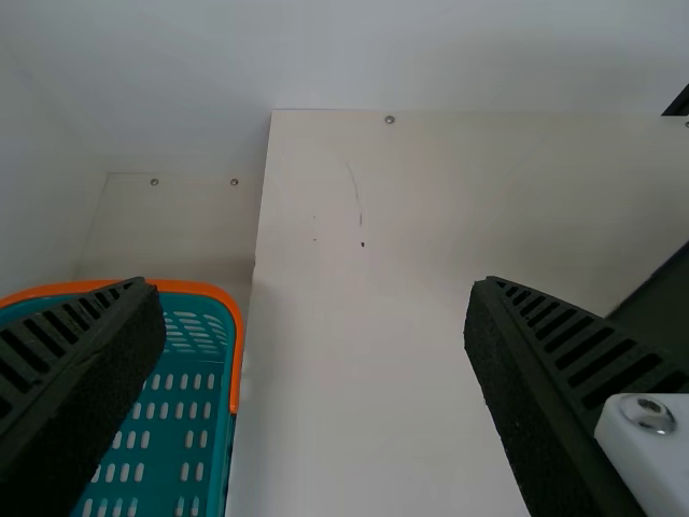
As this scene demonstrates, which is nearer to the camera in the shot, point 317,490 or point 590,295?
point 317,490

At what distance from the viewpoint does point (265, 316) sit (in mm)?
459

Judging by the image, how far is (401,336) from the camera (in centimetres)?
44.9

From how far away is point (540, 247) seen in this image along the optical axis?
502mm

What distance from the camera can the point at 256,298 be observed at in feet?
1.54

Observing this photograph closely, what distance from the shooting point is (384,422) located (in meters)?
0.41

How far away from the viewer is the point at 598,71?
1.803 ft

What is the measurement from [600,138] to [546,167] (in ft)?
0.34

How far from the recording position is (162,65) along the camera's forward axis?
1.770ft

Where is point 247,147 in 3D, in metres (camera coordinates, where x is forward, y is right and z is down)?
(0.674, -0.157, -0.168)

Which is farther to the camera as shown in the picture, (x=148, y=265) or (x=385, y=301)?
(x=148, y=265)

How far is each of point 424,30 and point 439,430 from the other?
1.468ft

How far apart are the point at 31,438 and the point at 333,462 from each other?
1.213 ft

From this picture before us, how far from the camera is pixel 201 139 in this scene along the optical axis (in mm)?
659

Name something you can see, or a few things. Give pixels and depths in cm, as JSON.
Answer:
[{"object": "teal basket", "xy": [236, 345], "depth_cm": 39.4}]

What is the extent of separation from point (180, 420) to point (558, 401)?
0.52 meters

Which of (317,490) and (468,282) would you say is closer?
(317,490)

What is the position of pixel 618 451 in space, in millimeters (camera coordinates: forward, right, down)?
(62, 41, 30)
